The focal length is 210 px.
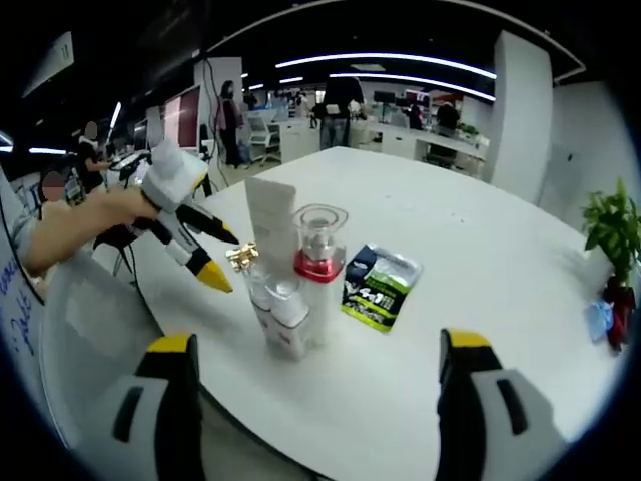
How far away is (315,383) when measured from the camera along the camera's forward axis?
191 mm

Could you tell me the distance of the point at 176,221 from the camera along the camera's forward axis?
216mm

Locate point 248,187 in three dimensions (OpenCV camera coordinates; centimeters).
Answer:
(-6.1, -4.4, 17.2)

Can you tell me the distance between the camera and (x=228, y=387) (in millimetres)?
178

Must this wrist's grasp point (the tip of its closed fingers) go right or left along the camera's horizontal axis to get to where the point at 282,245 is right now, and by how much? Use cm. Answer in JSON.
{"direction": "left", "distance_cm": 4.2}

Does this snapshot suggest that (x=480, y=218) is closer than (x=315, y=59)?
Yes

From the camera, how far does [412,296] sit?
0.943 feet

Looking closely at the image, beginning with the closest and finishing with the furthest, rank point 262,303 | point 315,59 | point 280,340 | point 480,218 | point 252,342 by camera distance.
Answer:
point 262,303 < point 280,340 < point 252,342 < point 480,218 < point 315,59

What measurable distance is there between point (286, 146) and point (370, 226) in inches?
112.36

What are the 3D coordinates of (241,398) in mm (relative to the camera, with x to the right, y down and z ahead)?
(-84, 175, 170)

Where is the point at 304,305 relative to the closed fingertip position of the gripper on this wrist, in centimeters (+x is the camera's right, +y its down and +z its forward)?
(-2.3, 0.1, 4.5)

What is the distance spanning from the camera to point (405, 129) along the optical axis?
2.573m

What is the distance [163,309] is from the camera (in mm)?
258

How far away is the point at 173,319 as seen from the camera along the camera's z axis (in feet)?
0.806

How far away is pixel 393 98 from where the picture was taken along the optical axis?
3.873 metres

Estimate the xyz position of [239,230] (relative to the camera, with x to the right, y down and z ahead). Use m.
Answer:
(-0.173, -0.018, 0.438)

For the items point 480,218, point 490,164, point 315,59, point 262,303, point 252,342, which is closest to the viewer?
point 262,303

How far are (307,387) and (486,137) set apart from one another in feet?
19.244

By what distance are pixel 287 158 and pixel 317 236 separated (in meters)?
3.128

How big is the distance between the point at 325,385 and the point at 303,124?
9.624 ft

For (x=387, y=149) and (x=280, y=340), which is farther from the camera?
(x=387, y=149)

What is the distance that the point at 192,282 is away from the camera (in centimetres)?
31.1

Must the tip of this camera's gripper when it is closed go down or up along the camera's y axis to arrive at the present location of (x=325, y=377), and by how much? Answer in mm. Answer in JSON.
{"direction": "down", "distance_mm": 98}

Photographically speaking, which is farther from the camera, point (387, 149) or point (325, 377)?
point (387, 149)

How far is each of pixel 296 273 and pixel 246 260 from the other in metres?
0.220

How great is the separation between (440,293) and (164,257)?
531 millimetres

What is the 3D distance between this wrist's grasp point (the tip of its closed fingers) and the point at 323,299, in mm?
48
